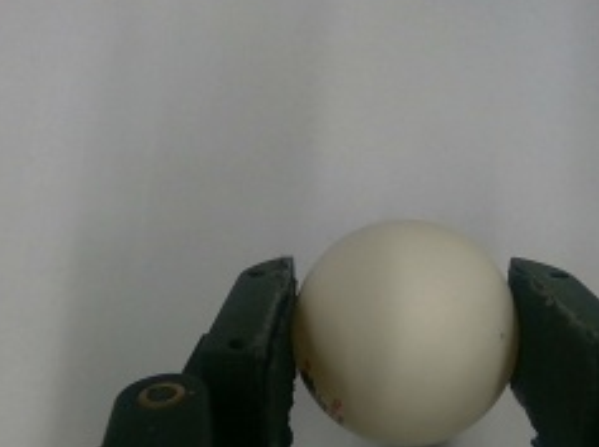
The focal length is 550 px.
How far off is the white ball from whoever took this picture?
(A) 7.6 centimetres
(B) 11.9 centimetres
Answer: A
Teleop here, how wide is the white ball so I can set the jaws?
(A) 7.5 centimetres
(B) 3.5 centimetres
Answer: B
